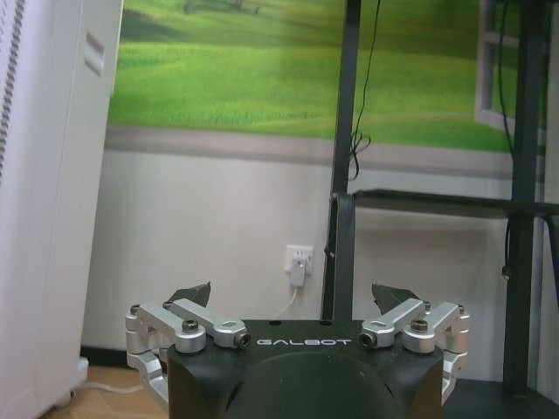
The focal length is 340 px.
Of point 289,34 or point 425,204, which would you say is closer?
point 425,204

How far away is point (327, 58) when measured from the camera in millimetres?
1092

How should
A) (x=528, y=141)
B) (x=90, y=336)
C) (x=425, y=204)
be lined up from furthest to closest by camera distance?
(x=90, y=336) > (x=528, y=141) > (x=425, y=204)

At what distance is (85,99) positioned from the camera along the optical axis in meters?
0.750

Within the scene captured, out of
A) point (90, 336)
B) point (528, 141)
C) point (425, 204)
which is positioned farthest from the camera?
point (90, 336)

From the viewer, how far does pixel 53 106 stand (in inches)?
25.53

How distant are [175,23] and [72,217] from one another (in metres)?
0.747

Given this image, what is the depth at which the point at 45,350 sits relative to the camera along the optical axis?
694 millimetres

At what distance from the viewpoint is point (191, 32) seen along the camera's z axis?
43.94 inches

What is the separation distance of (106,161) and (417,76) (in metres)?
1.031

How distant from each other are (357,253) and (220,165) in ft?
1.677

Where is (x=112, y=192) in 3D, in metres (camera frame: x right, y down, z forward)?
(-0.518, -0.060, 1.096)

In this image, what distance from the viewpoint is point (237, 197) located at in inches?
42.49

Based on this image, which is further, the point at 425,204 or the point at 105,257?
the point at 105,257

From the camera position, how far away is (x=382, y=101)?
3.533 ft

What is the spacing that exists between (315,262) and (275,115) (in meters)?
0.481

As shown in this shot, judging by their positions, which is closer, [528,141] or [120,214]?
[528,141]

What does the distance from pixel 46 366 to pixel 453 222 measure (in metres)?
1.121

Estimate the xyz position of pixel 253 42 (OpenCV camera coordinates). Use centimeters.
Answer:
(-6.4, -55.0, 110.5)

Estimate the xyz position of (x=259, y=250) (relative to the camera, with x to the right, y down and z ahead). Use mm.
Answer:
(-42, 121, 1066)

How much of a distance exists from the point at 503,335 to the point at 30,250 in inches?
49.23

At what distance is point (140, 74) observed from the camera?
1.114 m

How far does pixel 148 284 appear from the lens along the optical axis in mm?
1075
